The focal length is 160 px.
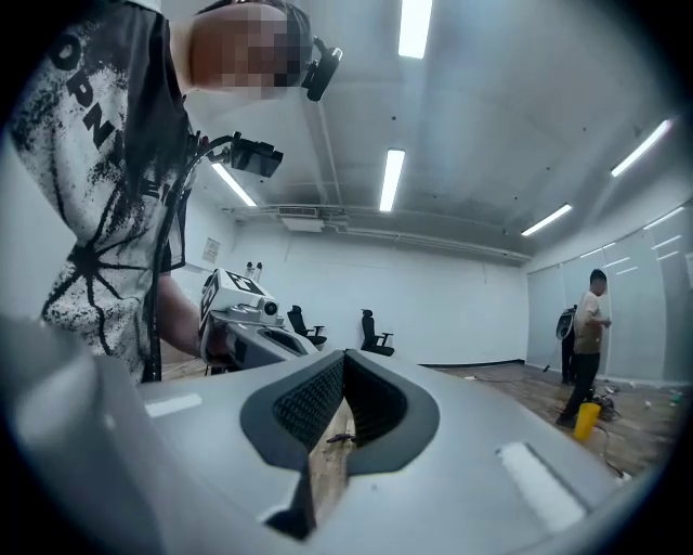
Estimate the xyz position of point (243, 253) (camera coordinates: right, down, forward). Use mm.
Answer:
(-3098, -510, 4356)

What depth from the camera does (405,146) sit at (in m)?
2.33

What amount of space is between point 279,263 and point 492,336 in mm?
5894

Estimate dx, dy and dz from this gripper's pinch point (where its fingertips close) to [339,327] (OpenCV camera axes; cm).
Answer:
(-18.0, 127.7, 354.1)

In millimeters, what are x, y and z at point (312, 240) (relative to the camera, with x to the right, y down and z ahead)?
(-938, -808, 4262)

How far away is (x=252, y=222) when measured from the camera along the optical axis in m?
4.60

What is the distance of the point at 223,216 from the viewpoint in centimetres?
386.9

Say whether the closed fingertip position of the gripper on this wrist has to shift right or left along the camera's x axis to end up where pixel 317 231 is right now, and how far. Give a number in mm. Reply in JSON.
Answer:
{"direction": "left", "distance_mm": 749}

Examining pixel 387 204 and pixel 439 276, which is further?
pixel 439 276

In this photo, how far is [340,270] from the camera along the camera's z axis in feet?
13.07

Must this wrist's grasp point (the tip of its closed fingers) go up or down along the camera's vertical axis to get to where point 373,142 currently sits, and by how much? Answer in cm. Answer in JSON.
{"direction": "up", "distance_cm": 220.6}

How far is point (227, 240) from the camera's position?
4197mm

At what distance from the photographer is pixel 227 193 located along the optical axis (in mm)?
3346

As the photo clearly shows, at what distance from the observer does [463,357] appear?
3.18m

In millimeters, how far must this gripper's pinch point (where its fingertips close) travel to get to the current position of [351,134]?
3102

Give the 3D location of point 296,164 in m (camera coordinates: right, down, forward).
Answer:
(-0.994, -2.053, 2.764)

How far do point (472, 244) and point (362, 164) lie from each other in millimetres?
3018

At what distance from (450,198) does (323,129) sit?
10.345 ft

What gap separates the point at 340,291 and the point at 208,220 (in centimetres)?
389.6

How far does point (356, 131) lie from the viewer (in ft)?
7.07

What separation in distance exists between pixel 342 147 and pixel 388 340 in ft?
13.13

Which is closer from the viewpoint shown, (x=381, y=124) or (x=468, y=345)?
(x=381, y=124)

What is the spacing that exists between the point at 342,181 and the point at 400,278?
254.6cm

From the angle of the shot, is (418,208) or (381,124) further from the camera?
(418,208)

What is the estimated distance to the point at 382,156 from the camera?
8.483 feet
